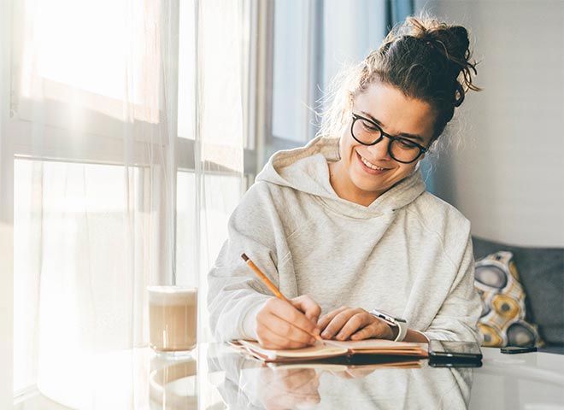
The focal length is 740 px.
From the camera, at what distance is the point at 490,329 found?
117 inches

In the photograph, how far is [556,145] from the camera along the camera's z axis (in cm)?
362

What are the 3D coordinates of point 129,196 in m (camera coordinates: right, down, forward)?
(-0.31, -0.02, 1.52)

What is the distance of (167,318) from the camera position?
105cm

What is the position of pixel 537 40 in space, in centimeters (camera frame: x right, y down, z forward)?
(126, -81, 368)

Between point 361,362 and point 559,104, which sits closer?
point 361,362

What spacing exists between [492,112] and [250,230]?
255cm

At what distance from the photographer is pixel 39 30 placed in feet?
4.17

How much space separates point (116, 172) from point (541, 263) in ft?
7.58

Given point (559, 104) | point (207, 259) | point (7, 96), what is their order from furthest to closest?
1. point (559, 104)
2. point (207, 259)
3. point (7, 96)

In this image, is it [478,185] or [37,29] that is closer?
[37,29]

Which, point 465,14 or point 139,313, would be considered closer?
point 139,313

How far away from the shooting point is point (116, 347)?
1500 mm

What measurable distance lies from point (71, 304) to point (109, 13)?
582 millimetres

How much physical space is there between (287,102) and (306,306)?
2204mm

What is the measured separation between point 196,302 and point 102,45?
63 centimetres

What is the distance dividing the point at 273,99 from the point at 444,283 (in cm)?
173

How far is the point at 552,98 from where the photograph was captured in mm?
3637

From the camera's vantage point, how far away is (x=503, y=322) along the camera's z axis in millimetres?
2994

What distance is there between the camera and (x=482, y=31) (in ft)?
12.3

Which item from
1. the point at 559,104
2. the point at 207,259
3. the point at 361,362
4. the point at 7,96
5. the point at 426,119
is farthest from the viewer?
the point at 559,104

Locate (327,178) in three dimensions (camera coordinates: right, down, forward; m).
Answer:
(0.10, -0.06, 1.64)

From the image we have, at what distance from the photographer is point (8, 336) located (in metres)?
1.22
